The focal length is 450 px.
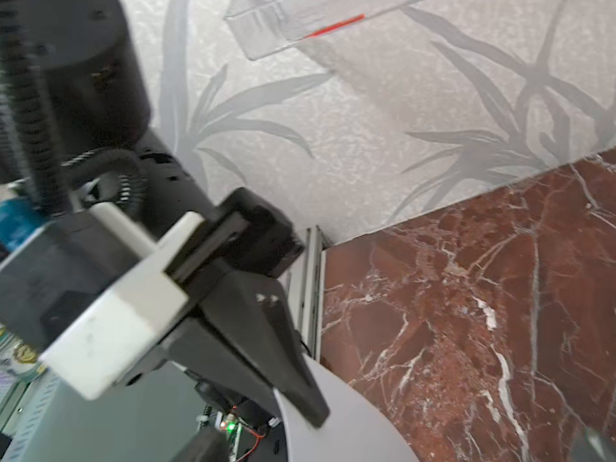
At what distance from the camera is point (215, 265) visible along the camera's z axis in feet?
0.734

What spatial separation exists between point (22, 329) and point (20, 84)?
0.065 metres

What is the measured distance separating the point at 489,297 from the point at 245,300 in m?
0.429

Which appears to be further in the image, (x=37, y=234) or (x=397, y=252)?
(x=397, y=252)

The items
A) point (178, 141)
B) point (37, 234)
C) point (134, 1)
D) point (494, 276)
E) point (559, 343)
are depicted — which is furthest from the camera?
point (178, 141)

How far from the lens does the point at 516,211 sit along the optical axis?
627 millimetres

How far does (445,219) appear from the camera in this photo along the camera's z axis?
69.1 cm

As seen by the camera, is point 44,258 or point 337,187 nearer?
point 44,258

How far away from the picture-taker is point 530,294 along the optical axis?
529mm

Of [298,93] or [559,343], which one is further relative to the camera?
[298,93]

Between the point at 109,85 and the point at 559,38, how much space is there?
63.2cm

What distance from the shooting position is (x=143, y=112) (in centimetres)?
23.2

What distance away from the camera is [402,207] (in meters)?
0.808

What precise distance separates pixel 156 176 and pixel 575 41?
2.072ft

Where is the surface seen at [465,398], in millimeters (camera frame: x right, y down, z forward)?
(178, 174, 489)

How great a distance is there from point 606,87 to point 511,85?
0.516 ft

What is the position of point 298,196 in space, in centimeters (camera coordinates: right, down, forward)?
(-1.1, -5.8, 81.4)

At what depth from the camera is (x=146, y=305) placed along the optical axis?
15.7 centimetres

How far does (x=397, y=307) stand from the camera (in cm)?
62.2

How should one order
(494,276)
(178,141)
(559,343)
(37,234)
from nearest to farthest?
(37,234) → (559,343) → (494,276) → (178,141)

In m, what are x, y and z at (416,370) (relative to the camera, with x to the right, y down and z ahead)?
(0.134, 0.158, 0.543)

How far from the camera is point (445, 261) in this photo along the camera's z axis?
0.635 m

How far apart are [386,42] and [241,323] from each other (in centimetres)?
52.7
